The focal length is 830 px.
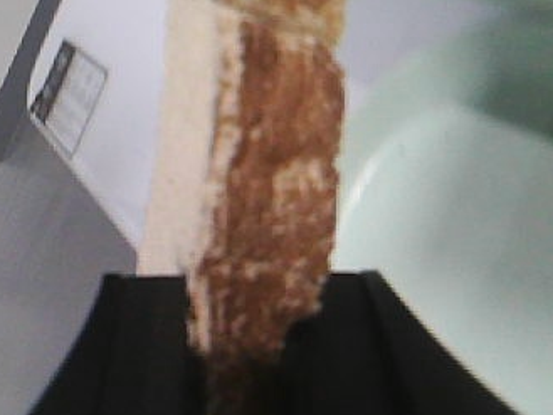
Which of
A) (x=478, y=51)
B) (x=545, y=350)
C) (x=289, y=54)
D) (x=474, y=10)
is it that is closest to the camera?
(x=289, y=54)

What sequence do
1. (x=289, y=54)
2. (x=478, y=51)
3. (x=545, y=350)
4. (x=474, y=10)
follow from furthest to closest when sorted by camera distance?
(x=474, y=10), (x=478, y=51), (x=545, y=350), (x=289, y=54)

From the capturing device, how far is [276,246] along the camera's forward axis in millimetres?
106

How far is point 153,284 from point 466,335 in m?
0.185

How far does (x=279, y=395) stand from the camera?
0.112m

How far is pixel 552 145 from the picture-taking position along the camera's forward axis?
0.274m

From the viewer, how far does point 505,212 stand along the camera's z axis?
28.3cm

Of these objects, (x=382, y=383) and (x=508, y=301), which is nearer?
(x=382, y=383)

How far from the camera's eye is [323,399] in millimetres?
101

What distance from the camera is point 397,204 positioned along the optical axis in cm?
32.3

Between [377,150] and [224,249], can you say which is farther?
[377,150]

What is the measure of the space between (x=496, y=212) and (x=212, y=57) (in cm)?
20.0

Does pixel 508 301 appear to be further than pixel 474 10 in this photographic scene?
No

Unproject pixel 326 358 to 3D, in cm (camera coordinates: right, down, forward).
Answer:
(0.6, 1.9, 10.7)

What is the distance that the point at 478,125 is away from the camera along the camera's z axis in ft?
0.983

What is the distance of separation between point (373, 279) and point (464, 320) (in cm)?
17.3

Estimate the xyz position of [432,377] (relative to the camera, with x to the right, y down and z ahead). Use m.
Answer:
(0.018, 0.019, 0.101)

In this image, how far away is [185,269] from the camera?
0.385 ft

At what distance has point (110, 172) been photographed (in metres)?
0.550

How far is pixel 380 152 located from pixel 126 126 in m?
0.261

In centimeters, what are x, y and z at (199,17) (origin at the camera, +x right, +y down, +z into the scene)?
(-1.1, -2.6, 11.3)

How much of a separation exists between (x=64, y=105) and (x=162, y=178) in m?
0.528

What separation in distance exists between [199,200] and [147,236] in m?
0.064
